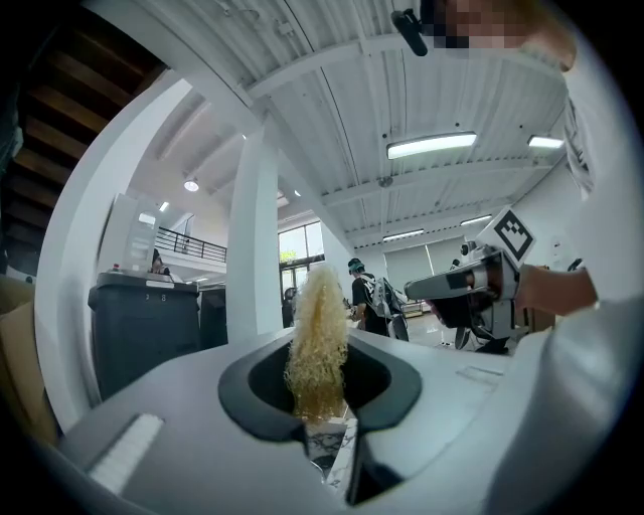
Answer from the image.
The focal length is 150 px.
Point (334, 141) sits 5.2 feet from the camera.
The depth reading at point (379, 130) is 4.1 feet.
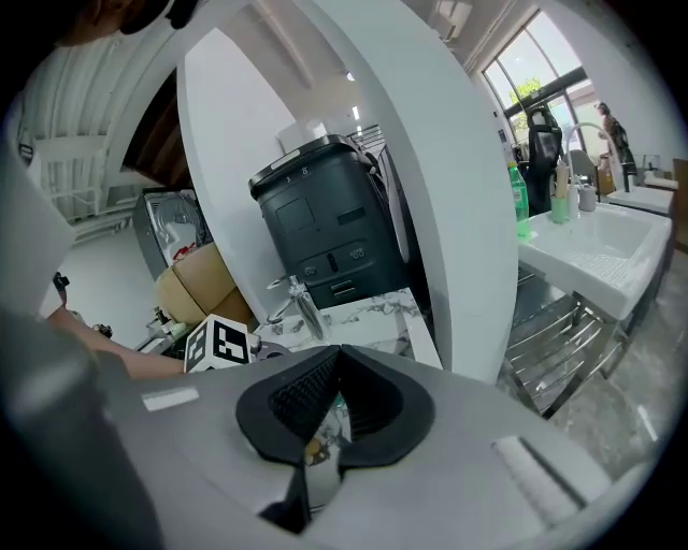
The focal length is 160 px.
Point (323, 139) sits 1.6 feet from the camera.
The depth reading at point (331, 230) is 2.1 feet.
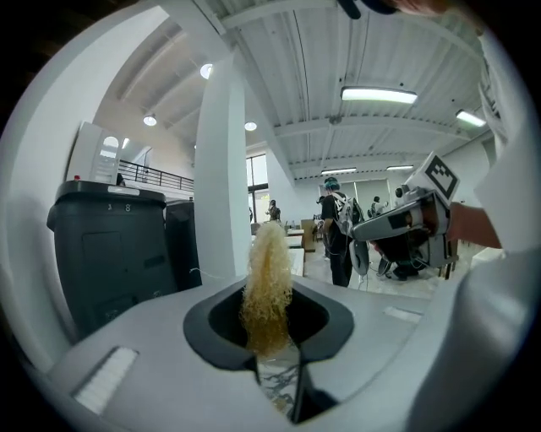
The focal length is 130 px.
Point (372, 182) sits 13.9 feet from the camera.
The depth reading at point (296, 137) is 8.1 feet.
